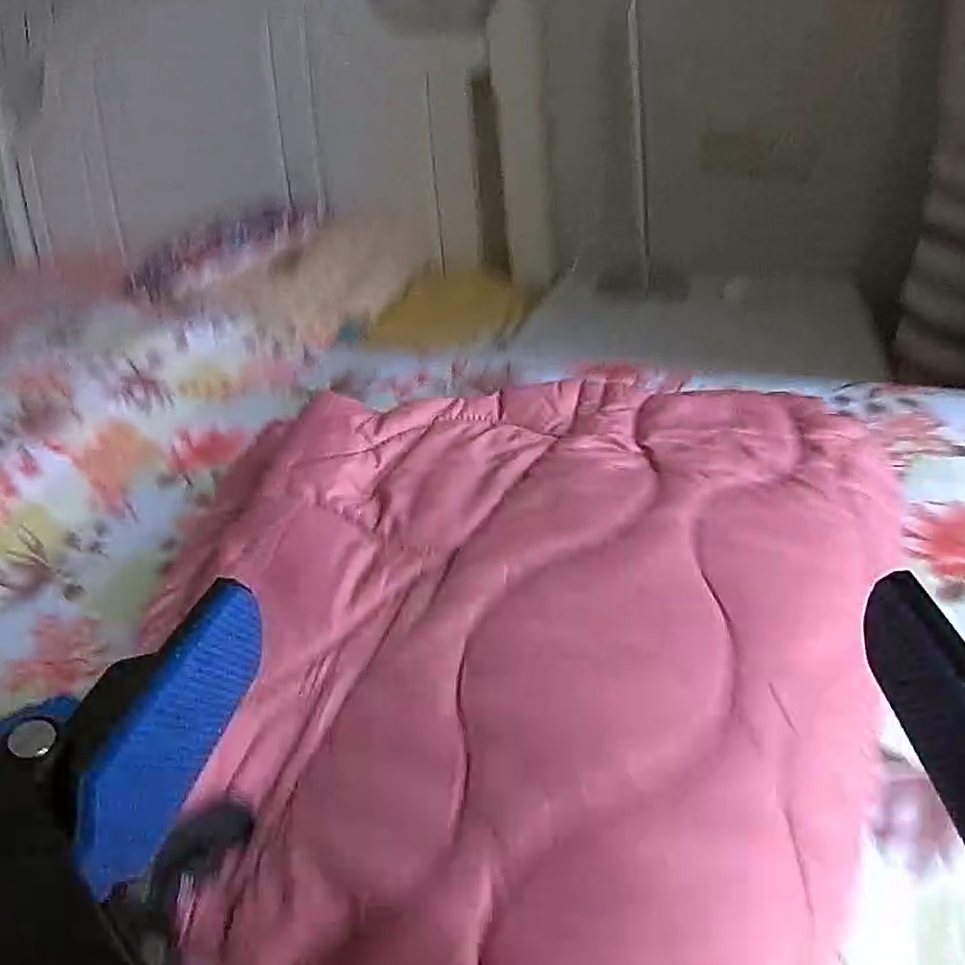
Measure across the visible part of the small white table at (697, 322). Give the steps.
Real size ≈ 51.4 cm
Opposite edges: (530, 316), (874, 330)
Apparent size = √((874 − 530)² + (330 − 316)²) = 344 px
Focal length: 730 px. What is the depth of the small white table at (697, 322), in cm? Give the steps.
Depth = focal length × real size ÷ apparent size = 730 × 51.4 ÷ 344 = 109.1 cm
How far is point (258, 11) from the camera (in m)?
1.17
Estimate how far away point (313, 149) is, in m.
1.28
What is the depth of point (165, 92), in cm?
128.0
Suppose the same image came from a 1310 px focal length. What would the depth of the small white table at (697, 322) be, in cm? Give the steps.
Depth = focal length × real size ÷ apparent size = 1310 × 51.4 ÷ 344 = 195.7 cm
